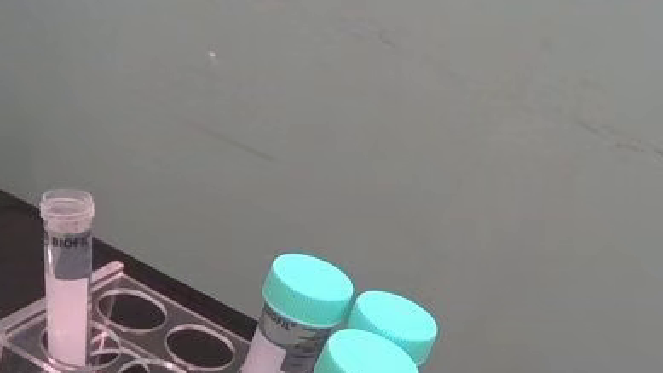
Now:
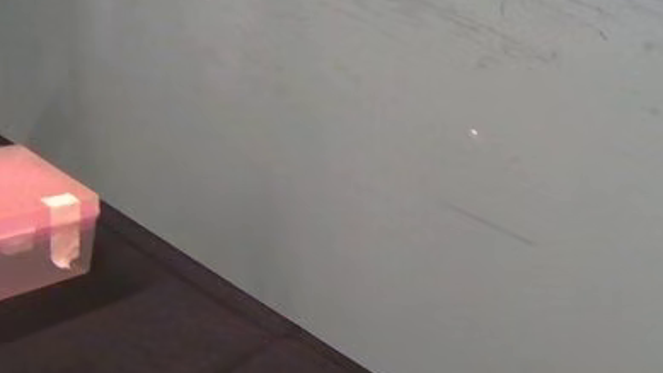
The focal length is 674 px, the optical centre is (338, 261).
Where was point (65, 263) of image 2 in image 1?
out of view
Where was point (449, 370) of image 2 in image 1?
[201, 281]
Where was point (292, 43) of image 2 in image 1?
out of view
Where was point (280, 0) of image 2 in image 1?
out of view
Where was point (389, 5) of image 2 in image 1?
out of view
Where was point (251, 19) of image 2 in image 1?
out of view
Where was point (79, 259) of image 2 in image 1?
out of view
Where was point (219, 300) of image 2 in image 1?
out of view
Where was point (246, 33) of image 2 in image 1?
out of view
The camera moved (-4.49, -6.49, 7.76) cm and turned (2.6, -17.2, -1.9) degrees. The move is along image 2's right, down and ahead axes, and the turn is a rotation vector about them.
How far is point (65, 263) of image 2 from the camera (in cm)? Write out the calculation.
Match in image 1: out of view, so can't triangulate
Depth ~ 39.8 cm
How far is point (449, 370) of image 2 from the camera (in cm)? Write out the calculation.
Match in image 1: (201, 281)
Lens distortion: small
Without the rotation = (201, 281) rotated by (-2.6, 17.2, 1.9) degrees = (404, 310)
Parallax in y = 310 - 370 = -60 px
Pixels from centre = 310 - 261 = 49 px
Depth = (focal length * move down - pixels from centre * move ahead) / parallax = (674 * (-6.49) - 49 * 7.76) / (-60) = (-4374.26 - 380.24) / (-60) = -4754.5 / (-60) = 79.2 cm
